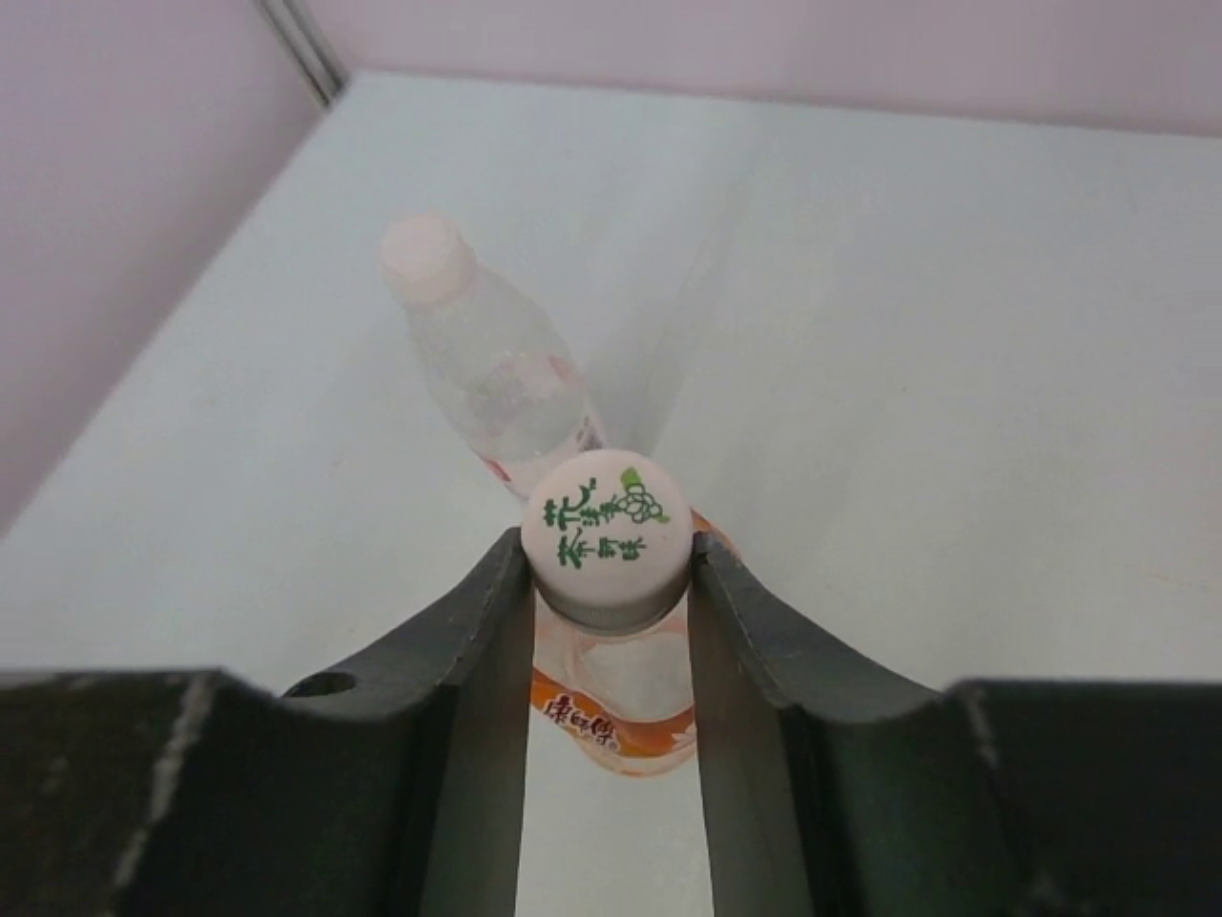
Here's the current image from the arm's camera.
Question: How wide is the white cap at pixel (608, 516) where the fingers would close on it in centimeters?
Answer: Approx. 2.8 cm

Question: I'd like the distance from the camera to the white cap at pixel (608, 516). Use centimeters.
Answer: Approx. 12.9 cm

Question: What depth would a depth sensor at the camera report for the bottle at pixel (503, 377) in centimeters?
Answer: Approx. 31.3 cm

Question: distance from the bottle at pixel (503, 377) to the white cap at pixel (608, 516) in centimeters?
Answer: Approx. 19.6 cm

